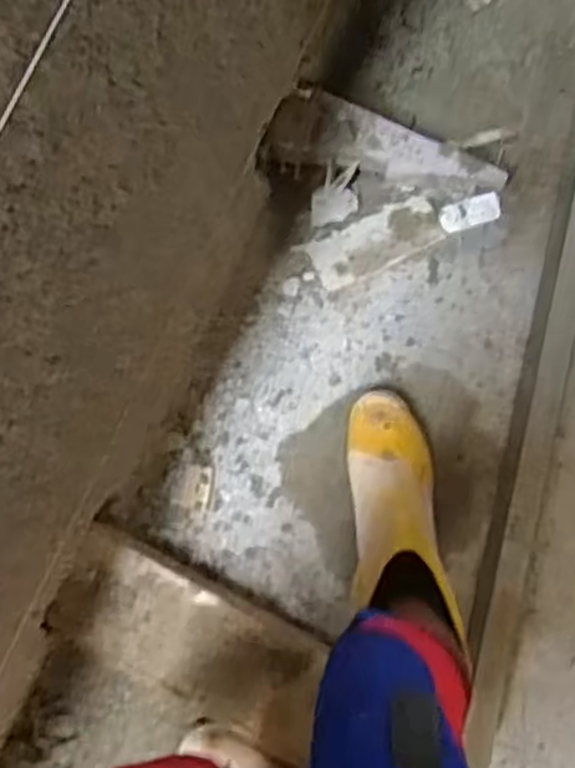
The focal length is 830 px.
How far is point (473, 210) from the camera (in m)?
1.125
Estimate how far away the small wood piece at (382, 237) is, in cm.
111.5
